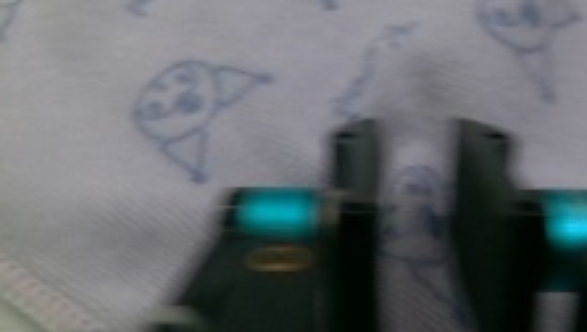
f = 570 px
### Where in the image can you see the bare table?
No bare table in this image.

### So how far away from us is point (282, 72) in this picture? Answer in centimetres. Leave out the unit.
13

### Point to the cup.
No cup in view.

### Find the cloth and give the pixel.
(417, 209)

